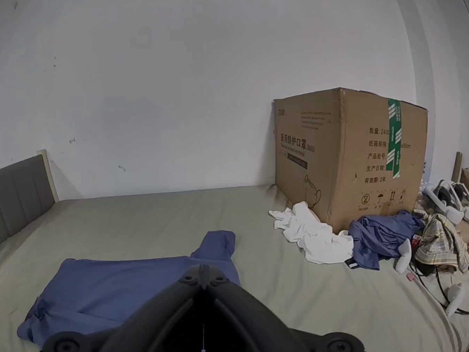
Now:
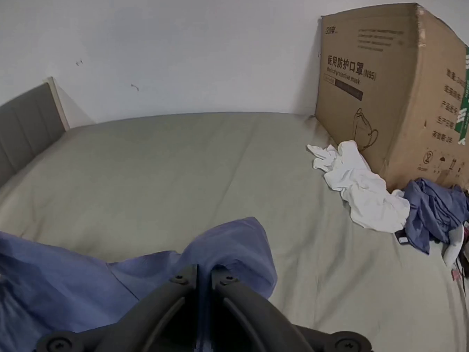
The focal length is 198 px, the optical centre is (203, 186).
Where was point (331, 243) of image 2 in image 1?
[292, 279]
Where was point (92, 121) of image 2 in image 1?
[81, 195]
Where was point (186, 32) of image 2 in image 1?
[166, 122]
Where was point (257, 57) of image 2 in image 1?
[224, 141]
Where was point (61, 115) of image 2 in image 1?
[52, 187]
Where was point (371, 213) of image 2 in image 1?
[322, 252]
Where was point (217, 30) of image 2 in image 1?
[191, 120]
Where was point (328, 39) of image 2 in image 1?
[280, 119]
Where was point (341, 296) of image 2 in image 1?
[305, 312]
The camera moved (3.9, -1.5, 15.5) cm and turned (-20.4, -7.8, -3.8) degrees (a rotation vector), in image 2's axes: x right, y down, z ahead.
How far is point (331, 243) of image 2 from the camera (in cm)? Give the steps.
Same point in image 1: (292, 279)
Lens distortion: too large to triangulate
Depth by eye ≈ 31.8 cm
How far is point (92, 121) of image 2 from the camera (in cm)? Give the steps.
Same point in image 1: (81, 195)
Lens distortion: too large to triangulate
Depth by eye ≈ 109.0 cm
